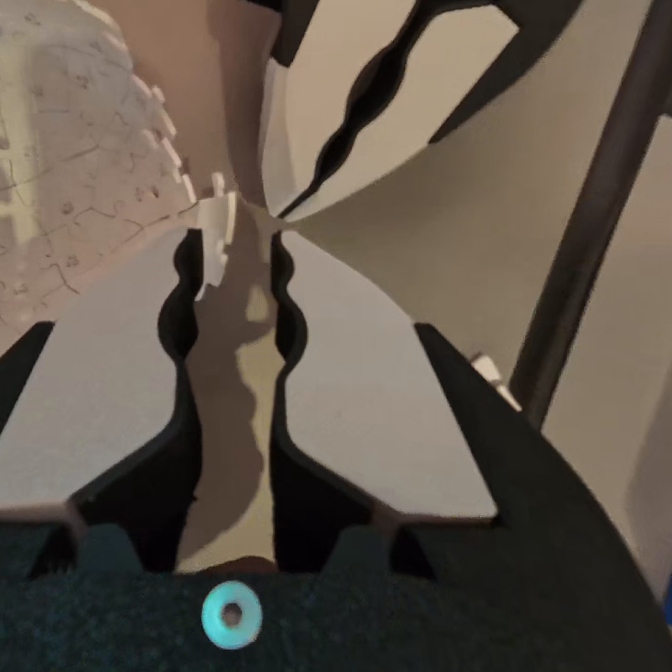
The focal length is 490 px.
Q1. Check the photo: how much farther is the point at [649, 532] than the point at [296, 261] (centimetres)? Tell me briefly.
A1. Roughly 17.4cm.

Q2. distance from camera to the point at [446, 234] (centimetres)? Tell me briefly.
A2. 23.9cm, roughly.

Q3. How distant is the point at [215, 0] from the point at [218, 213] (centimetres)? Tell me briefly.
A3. Estimated: 11.2cm.

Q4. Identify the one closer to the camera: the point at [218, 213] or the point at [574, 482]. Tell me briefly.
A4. Closer: the point at [574, 482]

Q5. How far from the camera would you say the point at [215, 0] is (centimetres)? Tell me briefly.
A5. It's about 19.5cm away.

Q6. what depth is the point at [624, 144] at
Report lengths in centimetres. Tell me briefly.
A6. About 26.0cm from the camera.

